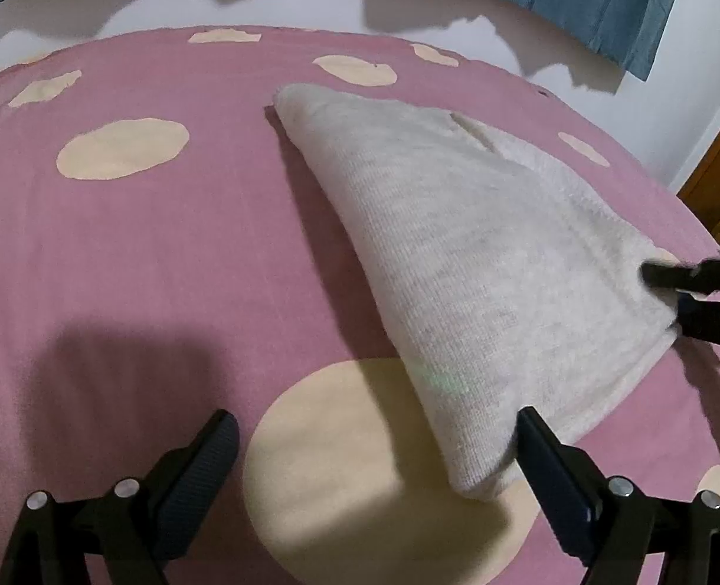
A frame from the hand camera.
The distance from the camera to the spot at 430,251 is 13.6cm.
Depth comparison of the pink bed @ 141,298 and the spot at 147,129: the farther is the spot at 147,129.
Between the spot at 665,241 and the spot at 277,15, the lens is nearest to the spot at 665,241.
